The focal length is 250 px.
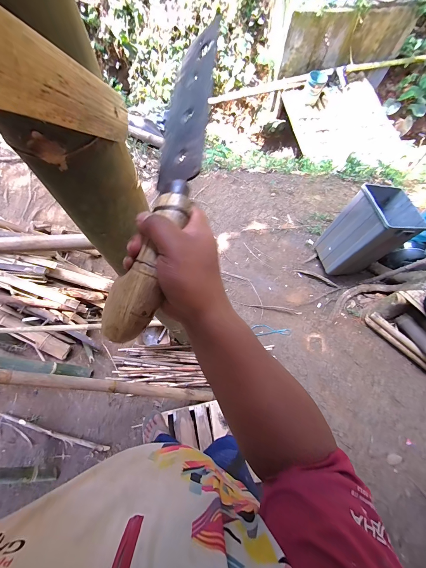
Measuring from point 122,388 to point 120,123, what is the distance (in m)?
1.077

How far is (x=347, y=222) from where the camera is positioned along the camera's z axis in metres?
1.573

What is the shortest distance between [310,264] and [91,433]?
1.760m

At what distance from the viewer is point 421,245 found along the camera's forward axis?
1800 mm

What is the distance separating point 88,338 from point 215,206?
1339 millimetres

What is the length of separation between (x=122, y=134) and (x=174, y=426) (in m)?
1.331

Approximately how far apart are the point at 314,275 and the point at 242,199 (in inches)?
34.19

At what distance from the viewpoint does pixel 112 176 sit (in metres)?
0.311

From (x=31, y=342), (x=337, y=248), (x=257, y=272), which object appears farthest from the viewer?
(x=257, y=272)

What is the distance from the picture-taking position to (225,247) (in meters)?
1.900

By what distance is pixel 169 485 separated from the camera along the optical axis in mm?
294

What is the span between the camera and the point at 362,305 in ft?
5.469

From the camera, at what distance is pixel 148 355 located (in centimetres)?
150.8

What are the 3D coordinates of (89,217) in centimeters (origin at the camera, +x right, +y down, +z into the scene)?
(-16.7, -9.0, 34.3)

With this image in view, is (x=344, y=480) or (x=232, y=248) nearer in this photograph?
(x=344, y=480)

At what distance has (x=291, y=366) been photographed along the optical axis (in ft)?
5.210

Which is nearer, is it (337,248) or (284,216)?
(337,248)

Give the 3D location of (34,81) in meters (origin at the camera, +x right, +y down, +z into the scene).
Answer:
(-0.101, -0.114, 0.143)

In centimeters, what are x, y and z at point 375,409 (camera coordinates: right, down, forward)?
(96.3, 74.2, 150.1)

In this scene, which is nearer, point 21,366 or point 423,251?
point 21,366

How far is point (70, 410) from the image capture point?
4.715 ft

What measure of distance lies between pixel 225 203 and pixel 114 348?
138.3cm

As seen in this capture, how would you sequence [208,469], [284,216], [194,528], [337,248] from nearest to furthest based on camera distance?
[194,528]
[208,469]
[337,248]
[284,216]
